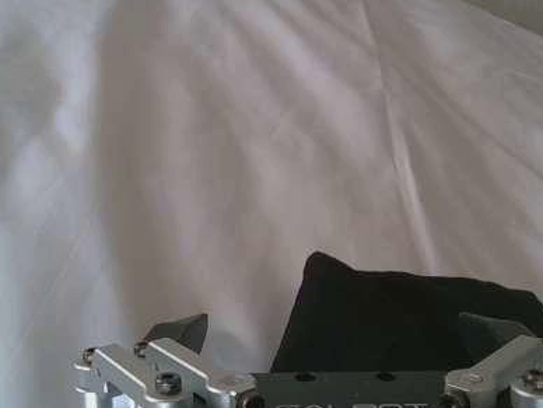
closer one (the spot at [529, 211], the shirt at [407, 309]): the shirt at [407, 309]
